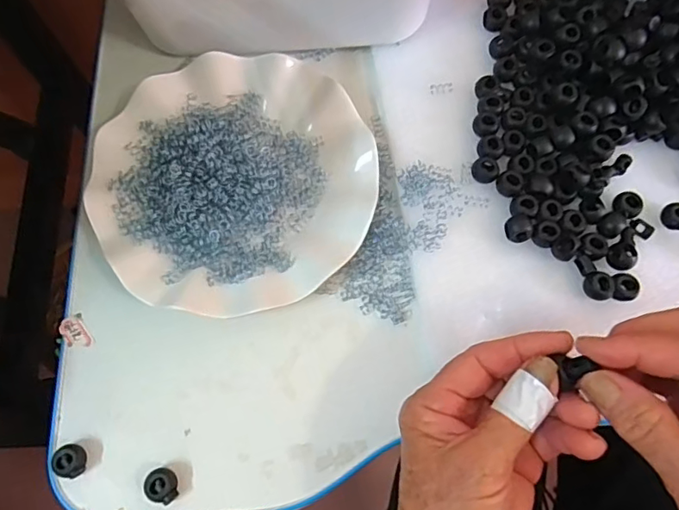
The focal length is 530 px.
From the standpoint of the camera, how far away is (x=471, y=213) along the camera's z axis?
0.349 metres

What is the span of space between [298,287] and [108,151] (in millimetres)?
159

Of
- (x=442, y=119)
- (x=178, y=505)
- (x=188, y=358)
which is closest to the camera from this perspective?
(x=178, y=505)

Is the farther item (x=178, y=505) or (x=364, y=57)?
(x=364, y=57)

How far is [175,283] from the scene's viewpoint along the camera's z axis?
12.85 inches

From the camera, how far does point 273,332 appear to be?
33.5cm

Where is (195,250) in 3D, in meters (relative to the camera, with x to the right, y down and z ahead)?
(-0.092, -0.003, 0.336)

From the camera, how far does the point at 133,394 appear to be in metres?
0.323

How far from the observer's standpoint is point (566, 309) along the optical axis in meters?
0.333

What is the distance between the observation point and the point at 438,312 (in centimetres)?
33.6

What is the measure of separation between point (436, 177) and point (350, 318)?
111mm

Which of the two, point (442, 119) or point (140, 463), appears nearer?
point (140, 463)

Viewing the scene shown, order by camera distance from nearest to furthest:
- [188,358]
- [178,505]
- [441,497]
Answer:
[441,497]
[178,505]
[188,358]

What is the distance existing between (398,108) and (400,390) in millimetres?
198

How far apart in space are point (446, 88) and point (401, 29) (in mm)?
54

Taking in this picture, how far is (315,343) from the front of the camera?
33.3 centimetres

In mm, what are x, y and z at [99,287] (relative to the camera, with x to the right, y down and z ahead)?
(-156, 21, 343)

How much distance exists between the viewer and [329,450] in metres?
0.313

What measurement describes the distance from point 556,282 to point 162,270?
9.79 inches

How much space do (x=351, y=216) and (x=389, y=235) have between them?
0.029 metres

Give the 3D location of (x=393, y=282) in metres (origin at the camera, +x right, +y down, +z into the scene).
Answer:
(0.035, 0.018, 0.343)

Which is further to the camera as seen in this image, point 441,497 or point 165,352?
point 165,352

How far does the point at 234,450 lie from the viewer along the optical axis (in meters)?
0.315
